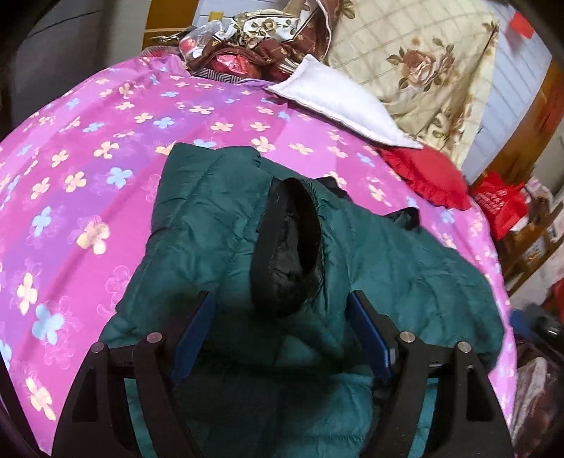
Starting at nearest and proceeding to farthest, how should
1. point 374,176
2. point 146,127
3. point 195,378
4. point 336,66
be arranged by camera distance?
point 195,378 → point 146,127 → point 374,176 → point 336,66

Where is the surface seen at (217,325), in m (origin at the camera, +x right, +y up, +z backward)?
(-0.038, -0.052, -0.116)

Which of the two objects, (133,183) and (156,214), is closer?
(156,214)

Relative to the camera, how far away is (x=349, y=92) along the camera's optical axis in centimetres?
49.6

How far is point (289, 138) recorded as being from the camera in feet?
1.23

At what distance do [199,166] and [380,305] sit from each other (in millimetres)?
190

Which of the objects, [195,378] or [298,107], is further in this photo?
[298,107]

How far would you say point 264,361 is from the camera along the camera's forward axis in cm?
11.6

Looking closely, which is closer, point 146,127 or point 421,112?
point 146,127

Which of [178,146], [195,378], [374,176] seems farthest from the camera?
[374,176]

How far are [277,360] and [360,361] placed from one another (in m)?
0.06

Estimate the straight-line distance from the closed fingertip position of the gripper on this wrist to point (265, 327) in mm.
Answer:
24

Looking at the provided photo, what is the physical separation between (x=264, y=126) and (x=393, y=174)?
0.31 metres

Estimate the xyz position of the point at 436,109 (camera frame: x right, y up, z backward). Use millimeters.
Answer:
(653, 536, -620)

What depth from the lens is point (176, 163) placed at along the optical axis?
0.17 meters

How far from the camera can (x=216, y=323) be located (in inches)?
4.59

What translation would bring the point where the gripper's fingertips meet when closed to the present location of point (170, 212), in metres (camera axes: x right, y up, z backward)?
(-0.081, 0.052, -0.011)

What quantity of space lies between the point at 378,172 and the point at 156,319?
464 millimetres

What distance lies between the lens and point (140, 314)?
10.8 centimetres

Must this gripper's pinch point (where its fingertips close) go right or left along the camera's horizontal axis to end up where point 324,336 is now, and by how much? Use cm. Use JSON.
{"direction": "right", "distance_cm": 2.7}

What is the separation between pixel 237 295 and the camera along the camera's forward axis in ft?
0.42

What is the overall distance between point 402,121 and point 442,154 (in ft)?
1.05

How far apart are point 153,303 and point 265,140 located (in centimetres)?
31.0

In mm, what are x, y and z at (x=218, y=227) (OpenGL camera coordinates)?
(-45, 7, -148)

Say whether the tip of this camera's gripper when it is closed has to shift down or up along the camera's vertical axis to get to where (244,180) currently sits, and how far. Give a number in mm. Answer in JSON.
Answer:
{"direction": "up", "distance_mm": 83}

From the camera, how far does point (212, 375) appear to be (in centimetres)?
11.2

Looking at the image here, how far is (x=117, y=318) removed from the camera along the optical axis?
10.7 centimetres
